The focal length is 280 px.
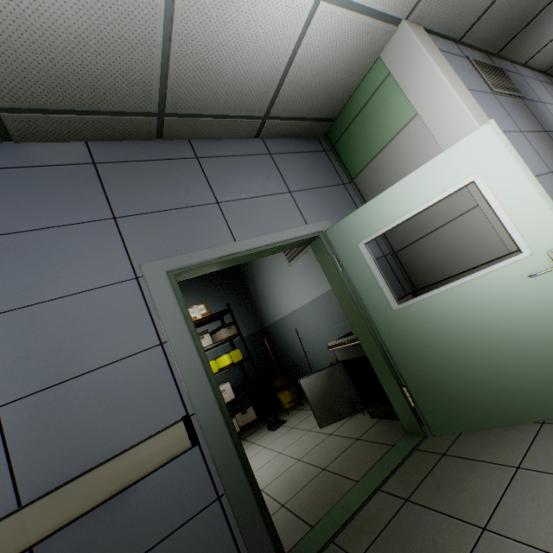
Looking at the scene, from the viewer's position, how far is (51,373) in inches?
60.5

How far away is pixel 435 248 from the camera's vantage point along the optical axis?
2.73 metres

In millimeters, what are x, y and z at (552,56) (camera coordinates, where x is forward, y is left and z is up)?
(4117, -4111, 3274)

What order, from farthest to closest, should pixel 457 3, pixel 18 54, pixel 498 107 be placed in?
pixel 498 107
pixel 457 3
pixel 18 54

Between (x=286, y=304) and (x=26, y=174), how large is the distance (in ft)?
13.1

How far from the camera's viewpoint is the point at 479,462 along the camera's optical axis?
188cm

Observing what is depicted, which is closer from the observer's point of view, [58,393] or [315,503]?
[58,393]

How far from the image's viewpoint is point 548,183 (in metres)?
2.46

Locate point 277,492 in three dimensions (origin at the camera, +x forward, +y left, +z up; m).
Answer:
(2.65, -0.01, -2.08)

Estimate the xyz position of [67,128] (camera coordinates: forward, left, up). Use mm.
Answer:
(1978, 1492, 1060)

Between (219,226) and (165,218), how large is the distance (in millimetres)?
430

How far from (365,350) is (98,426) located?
7.24 ft

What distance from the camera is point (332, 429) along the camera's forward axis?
137 inches

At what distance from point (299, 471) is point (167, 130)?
350 centimetres

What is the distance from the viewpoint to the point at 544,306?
6.15ft

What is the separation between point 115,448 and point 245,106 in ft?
8.95

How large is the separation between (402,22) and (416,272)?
2.27 meters

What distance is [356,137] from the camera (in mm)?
3094

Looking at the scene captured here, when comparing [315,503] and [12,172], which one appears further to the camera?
[315,503]

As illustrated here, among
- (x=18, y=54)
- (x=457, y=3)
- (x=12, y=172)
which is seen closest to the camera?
(x=18, y=54)

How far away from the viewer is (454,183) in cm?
209

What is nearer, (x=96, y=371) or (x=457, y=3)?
(x=96, y=371)

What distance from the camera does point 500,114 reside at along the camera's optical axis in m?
2.65
